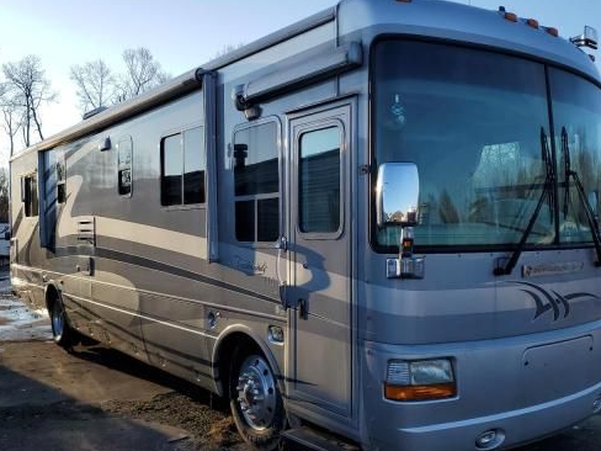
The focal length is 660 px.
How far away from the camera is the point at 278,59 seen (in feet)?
15.5

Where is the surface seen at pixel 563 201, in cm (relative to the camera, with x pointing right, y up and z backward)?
(172, 16, -429)

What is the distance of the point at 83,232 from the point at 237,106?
4000mm

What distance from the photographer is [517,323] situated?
3971mm

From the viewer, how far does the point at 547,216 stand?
420 centimetres

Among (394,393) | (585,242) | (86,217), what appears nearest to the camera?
(394,393)

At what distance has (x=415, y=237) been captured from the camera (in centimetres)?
375

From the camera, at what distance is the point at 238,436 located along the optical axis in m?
5.46

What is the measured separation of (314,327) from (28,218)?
775 centimetres

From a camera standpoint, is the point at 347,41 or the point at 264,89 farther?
the point at 264,89

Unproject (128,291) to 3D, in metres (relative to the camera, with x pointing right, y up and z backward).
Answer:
(-1.82, -0.70, -7.12)

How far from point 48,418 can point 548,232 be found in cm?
480

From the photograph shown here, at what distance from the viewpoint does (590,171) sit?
457 cm

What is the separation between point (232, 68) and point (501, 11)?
210cm

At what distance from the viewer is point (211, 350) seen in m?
5.55

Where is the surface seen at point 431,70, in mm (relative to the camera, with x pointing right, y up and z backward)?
(771, 907, -3891)

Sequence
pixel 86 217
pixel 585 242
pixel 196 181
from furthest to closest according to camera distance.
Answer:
pixel 86 217 > pixel 196 181 > pixel 585 242

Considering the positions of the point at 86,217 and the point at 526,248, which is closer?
the point at 526,248

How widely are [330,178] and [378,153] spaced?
18.3 inches

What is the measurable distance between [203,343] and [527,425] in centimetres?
280

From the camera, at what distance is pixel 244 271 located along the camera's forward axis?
16.5ft

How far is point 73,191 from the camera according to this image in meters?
8.68
